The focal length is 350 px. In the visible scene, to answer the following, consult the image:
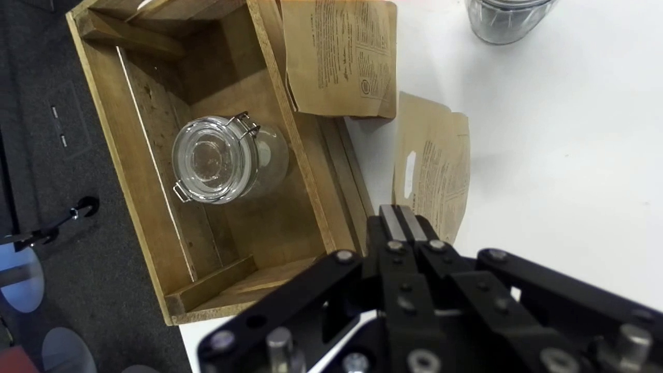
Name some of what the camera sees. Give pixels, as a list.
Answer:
- clip-lid glass jar (209, 158)

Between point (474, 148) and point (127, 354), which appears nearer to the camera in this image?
point (474, 148)

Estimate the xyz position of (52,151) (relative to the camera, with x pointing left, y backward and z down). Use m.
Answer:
(1.388, -1.799, -0.178)

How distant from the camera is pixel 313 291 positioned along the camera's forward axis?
103 millimetres

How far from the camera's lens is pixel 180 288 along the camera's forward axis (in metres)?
0.399

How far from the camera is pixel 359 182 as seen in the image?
1.340 feet

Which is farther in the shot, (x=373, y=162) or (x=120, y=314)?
(x=120, y=314)

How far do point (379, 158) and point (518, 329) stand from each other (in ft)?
1.140

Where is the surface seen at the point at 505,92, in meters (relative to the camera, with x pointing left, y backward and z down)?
(-0.185, -0.365, -0.096)

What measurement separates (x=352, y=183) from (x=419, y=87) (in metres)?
0.130

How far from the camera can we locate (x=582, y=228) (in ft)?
1.160

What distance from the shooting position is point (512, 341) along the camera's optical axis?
75 mm

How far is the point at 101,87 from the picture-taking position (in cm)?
38.5

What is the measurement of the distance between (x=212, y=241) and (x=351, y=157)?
216 millimetres

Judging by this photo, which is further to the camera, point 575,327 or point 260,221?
point 260,221

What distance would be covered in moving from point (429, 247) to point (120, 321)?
6.661 feet

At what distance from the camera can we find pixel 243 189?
0.382 meters

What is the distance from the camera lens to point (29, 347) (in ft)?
6.706
